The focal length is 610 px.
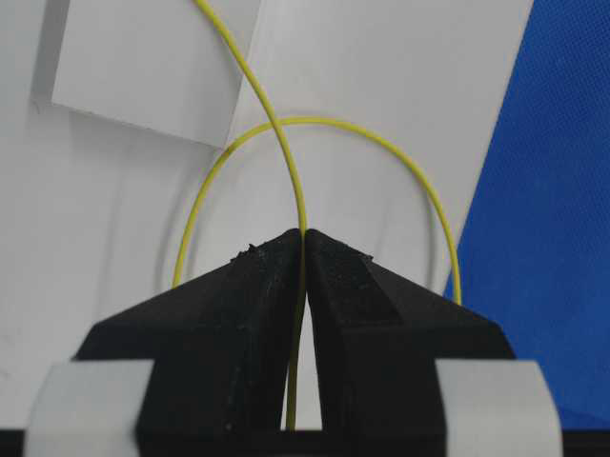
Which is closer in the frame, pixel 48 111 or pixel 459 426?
pixel 459 426

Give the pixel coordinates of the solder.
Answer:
(286, 152)

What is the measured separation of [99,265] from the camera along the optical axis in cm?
20.9

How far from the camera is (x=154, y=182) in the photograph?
20.5cm

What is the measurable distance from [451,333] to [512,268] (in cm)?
16.1

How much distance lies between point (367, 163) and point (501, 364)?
0.466ft

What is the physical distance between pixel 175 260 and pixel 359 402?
0.15m

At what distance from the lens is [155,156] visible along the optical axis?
8.01 inches

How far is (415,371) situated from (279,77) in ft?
0.48

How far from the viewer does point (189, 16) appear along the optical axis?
17.9 cm

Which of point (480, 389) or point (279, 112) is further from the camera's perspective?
point (279, 112)

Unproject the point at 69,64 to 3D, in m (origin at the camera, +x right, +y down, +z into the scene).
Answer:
(-0.067, -0.048, 0.180)

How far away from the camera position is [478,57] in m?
0.21

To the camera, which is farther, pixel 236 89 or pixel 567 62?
pixel 567 62

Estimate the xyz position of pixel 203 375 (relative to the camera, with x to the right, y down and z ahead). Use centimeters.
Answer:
(-1.0, 1.7, 7.0)

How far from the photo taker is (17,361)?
213 mm

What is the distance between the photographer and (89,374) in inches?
2.77

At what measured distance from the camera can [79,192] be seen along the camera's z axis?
0.20m
